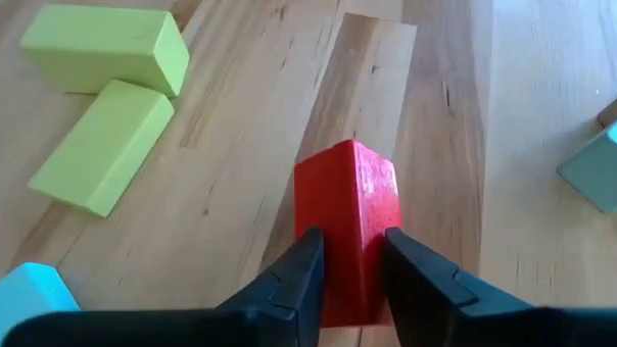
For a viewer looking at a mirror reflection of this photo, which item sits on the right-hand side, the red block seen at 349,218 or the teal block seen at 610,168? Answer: the red block
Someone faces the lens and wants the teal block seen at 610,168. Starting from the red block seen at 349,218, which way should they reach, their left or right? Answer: left
